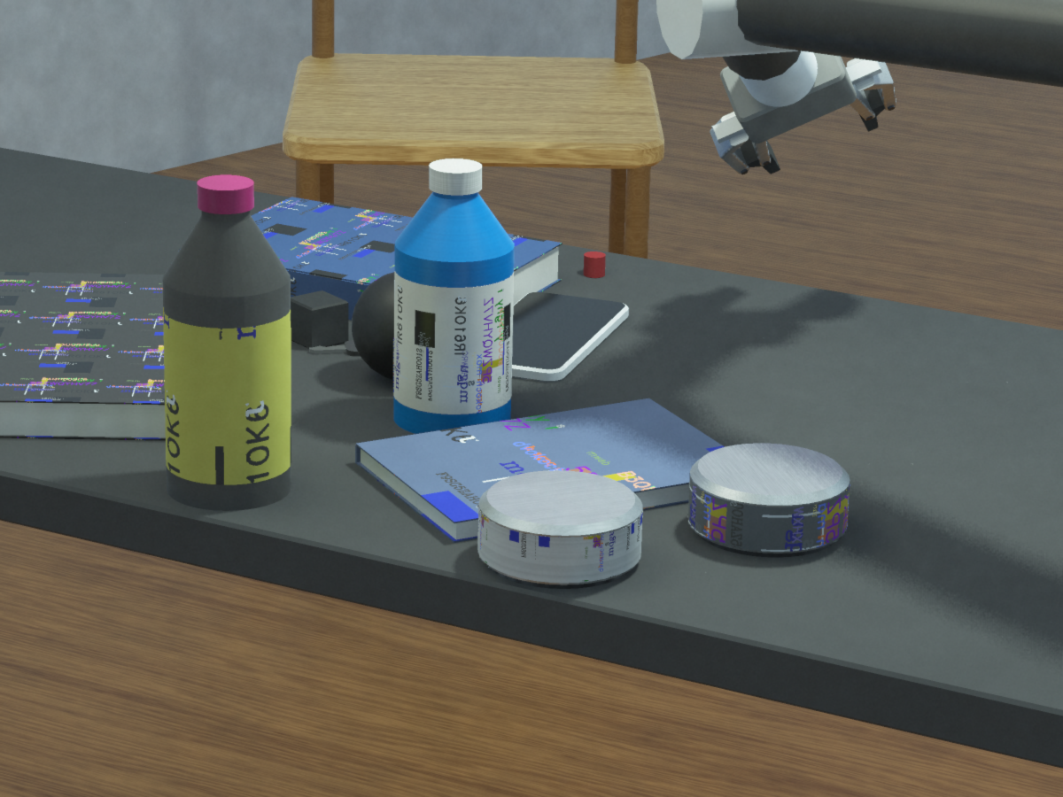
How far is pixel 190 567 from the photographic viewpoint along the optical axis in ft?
11.78

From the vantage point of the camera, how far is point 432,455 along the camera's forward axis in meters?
1.75

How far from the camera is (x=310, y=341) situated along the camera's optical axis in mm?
1949

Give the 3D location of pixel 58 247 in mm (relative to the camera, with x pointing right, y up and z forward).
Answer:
(-321, 102, 2141)

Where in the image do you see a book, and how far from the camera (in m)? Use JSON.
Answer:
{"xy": [534, 444], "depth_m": 1.772}

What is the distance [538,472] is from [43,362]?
1.143ft

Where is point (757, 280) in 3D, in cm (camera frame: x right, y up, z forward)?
(15.1, 7.9, 210.7)

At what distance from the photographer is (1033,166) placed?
5277 mm

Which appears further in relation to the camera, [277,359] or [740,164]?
[740,164]

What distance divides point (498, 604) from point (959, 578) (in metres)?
0.24

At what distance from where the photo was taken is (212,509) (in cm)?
170.0

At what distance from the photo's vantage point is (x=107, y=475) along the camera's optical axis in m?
1.75

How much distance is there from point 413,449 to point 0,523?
6.629ft

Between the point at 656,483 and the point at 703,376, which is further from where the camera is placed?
the point at 703,376

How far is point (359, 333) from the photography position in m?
1.88

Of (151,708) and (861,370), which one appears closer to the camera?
(861,370)

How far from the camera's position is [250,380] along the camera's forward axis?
1678 millimetres

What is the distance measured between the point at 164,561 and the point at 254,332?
1963 mm

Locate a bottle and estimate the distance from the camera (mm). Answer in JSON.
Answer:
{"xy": [453, 308], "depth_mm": 1784}
